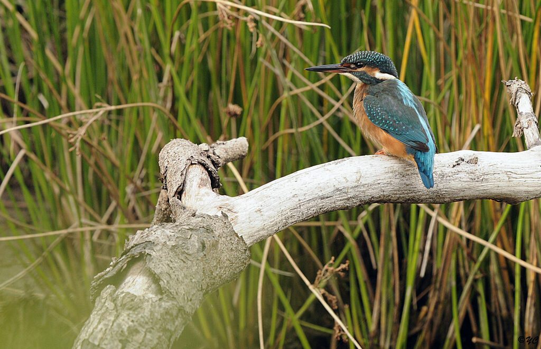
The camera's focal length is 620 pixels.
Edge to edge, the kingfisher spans 53 millimeters.
